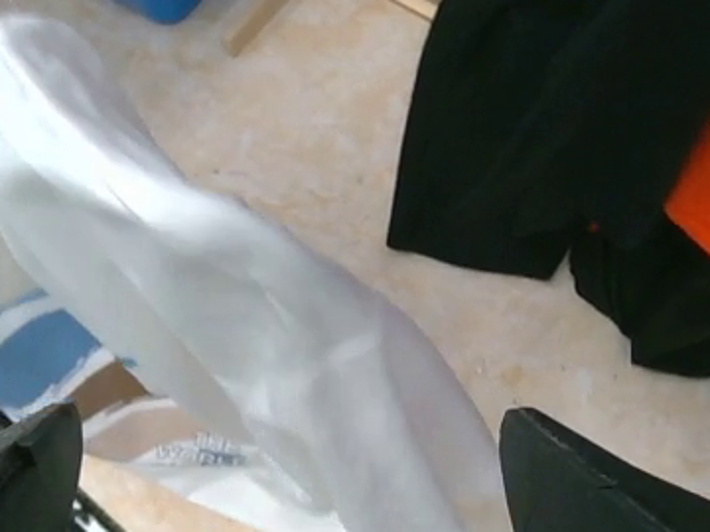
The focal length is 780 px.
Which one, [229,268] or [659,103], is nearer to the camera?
[229,268]

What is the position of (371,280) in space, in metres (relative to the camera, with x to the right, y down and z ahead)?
(0.013, 0.013, 0.630)

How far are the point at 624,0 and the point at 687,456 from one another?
399 mm

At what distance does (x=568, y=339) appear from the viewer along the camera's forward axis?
0.599 meters

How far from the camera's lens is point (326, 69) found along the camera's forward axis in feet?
2.348

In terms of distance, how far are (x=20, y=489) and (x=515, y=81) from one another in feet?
1.924

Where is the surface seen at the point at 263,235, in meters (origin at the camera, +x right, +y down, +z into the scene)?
(-0.021, -0.007, 0.173)

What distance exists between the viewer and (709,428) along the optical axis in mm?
565

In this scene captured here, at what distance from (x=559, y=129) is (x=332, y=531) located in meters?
0.359

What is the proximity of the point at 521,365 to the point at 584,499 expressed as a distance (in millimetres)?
500

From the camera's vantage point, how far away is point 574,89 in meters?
0.290

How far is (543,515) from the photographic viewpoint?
0.121 meters

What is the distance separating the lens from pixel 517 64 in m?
0.643

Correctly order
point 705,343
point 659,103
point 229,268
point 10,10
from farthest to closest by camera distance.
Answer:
point 10,10 > point 705,343 > point 659,103 > point 229,268

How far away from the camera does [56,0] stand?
2.544 ft

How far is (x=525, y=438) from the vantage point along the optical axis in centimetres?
13.2

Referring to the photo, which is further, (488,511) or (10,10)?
(10,10)

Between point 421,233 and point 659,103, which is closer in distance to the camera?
point 659,103

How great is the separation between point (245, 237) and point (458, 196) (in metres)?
0.473

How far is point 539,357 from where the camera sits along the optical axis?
23.44 inches

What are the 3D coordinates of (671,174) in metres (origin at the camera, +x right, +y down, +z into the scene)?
(0.136, -0.039, 0.342)

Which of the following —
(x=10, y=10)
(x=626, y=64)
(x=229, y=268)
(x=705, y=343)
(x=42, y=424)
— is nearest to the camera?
(x=42, y=424)

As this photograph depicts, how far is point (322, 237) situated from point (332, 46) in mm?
195
